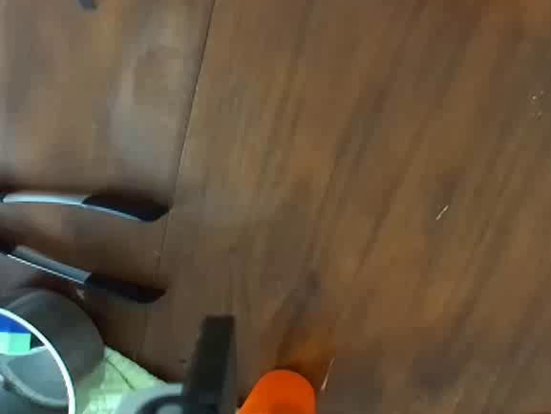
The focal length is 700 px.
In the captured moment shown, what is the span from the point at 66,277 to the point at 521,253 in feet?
1.352

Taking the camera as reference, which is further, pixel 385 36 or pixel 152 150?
pixel 152 150

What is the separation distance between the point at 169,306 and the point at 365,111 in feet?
0.863

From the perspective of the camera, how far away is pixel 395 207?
57.3 centimetres

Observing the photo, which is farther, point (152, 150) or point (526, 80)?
point (152, 150)

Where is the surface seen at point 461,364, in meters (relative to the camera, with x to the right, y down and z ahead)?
(0.168, 0.142, 0.618)

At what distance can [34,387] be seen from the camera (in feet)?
2.312

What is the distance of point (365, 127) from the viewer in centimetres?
55.2

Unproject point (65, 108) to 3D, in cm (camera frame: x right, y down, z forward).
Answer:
(-17.6, -8.2, 60.1)

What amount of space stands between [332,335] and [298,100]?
0.218 metres

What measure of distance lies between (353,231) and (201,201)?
0.134 metres

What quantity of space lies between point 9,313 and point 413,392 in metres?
0.365

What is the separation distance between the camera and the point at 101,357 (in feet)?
2.151

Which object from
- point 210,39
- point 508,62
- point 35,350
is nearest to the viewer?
point 508,62

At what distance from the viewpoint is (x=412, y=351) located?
624mm

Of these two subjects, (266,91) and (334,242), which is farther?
(334,242)

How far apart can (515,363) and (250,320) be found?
0.791 feet

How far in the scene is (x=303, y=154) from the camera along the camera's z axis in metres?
0.573

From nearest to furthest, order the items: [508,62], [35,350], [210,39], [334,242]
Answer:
[508,62] → [210,39] → [334,242] → [35,350]

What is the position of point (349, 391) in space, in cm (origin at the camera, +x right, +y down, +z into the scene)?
(7.0, 17.6, 65.6)

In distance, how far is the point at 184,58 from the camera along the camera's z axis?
0.562 metres

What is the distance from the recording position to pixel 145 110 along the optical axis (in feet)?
1.921

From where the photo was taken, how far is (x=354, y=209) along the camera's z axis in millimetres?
582
